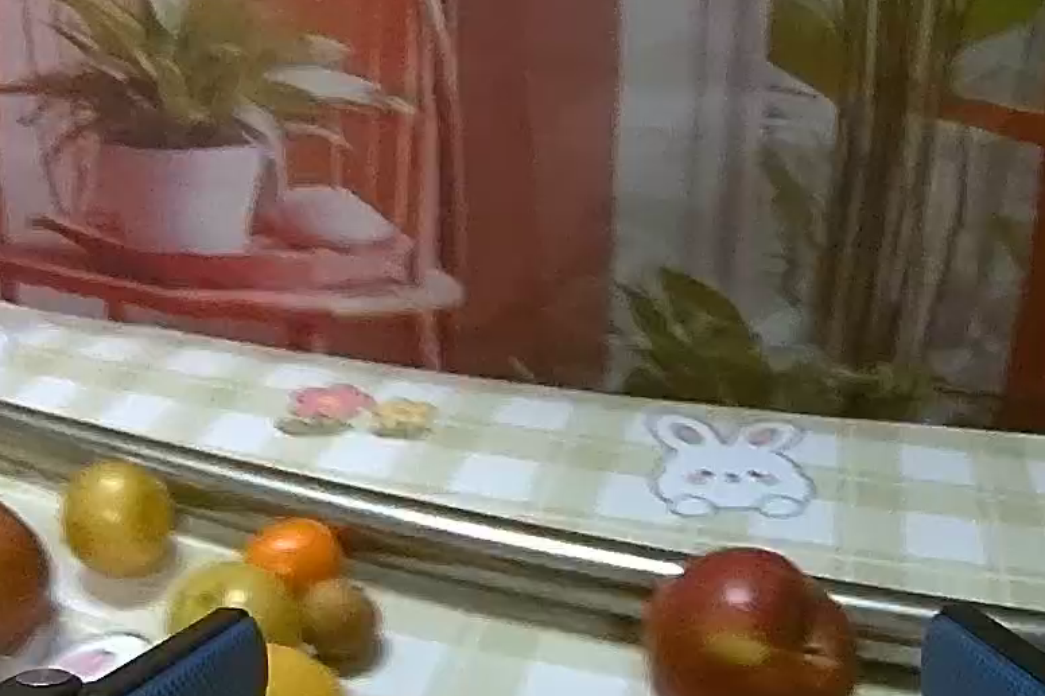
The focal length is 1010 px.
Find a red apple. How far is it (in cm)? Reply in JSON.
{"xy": [750, 671], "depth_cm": 27.3}
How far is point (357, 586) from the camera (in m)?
0.38
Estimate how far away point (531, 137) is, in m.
0.66
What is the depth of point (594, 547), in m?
0.36
